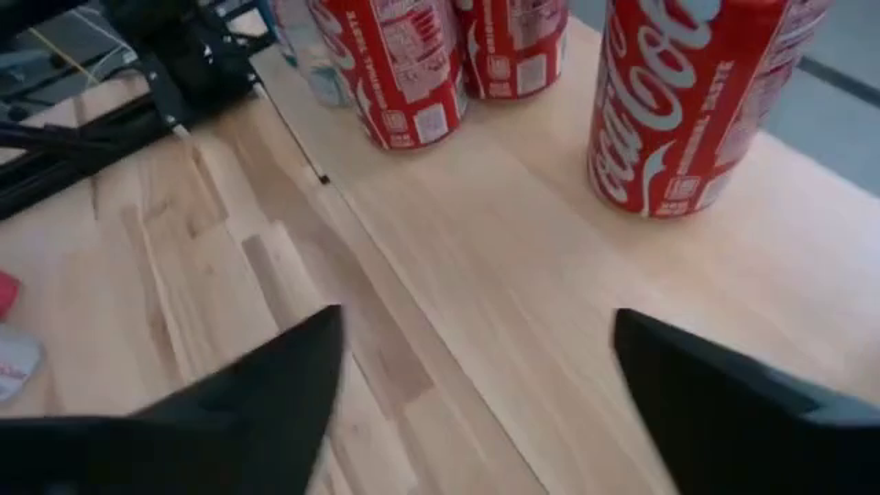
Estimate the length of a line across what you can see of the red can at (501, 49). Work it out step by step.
Actual size ≈ 5.2 cm
Endpoints: (468, 49), (563, 49)
Size in the image = 563 - 468 = 95 px
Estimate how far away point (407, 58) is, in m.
0.201
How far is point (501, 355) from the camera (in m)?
0.190
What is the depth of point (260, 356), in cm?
7.6
